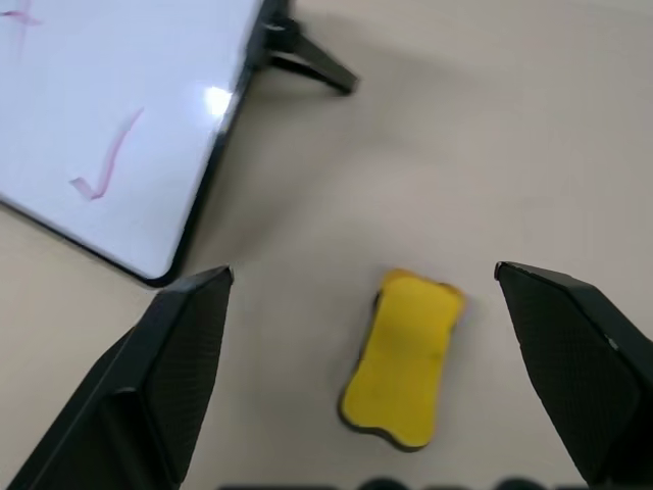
Depth reading at the surface at (x=347, y=290)? No need to be exact. Say it as you would aloud.
One hundred ninety-one millimetres
what is distance of the eraser @ (x=404, y=358) to the camera
No need to be exact. Say it as you would aloud.
One hundred fifty-eight millimetres
does the surface at (x=91, y=71) exceed 500 millimetres in distance from the camera
No
